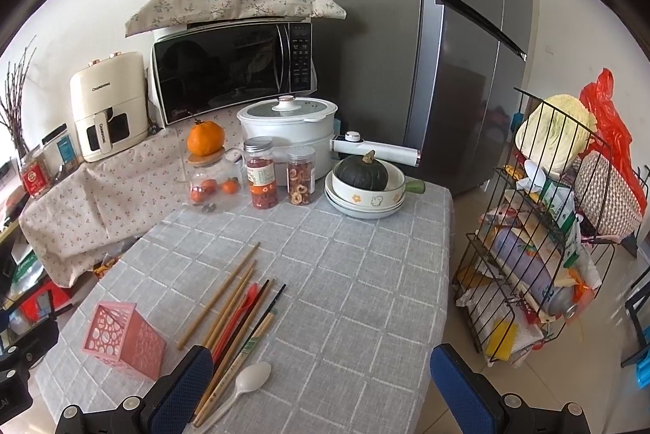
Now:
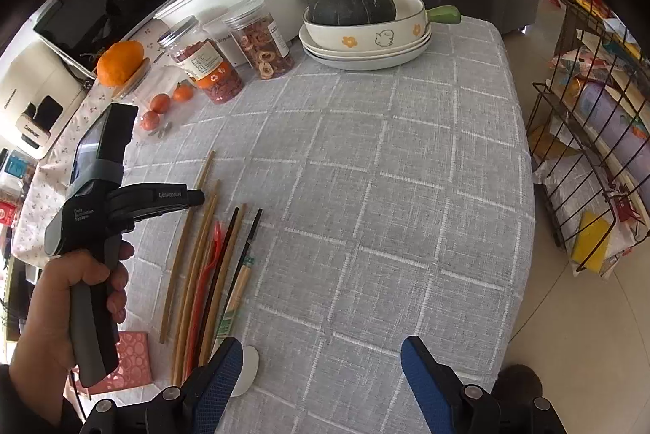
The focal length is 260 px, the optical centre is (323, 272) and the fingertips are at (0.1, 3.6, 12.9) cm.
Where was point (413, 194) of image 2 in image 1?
[375, 294]
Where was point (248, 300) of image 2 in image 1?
[269, 334]
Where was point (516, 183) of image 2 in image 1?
[436, 293]
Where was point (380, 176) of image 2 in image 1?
[358, 282]
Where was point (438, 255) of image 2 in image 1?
[386, 325]
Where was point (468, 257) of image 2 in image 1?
[403, 328]
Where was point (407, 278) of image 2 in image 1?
[368, 335]
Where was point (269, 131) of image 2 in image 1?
[294, 241]
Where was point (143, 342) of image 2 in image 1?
[160, 347]
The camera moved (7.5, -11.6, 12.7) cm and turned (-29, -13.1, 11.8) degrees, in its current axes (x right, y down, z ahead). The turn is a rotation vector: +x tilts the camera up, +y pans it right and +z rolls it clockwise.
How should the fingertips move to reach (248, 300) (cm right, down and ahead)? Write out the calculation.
Match in image 1: (269, 334)
Lens distortion: small
With the camera's turn undone = (269, 334) rotated by (29, 13.1, -11.8) degrees = (330, 203)
Disparity in y = 203 − 300 = -97 px
Pixels from centre = 203 − 272 = -69 px
Depth = (focal length × move down − pixels from centre × move ahead) ÷ disparity = (260 × (-11.6) − (-69) × 12.7) ÷ (-97) = (-3016 − (-876.3)) ÷ (-97) = -2139.7 ÷ (-97) = 22.1 cm
Right of the camera ≈ -6.6 cm
Down from the camera ≈ 2.4 cm
Offset = (right, down, depth) − fingertips = (-6.6, 2.4, 22.1) − (0.1, 3.6, 12.9) = (-6.7, -1.2, 9.2) cm
Would the fingertips close on that exact spot? no
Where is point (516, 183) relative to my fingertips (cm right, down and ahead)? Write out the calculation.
Match in image 1: (436, 293)
Lens distortion: too large to triangulate
Estimated depth ≈ 18.0 cm
Right of the camera ≈ 17.8 cm
Down from the camera ≈ -8.3 cm
Offset = (right, down, depth) − fingertips = (17.8, -8.3, 18.0) − (0.1, 3.6, 12.9) = (17.7, -11.9, 5.1) cm
Would the fingertips close on that exact spot? no
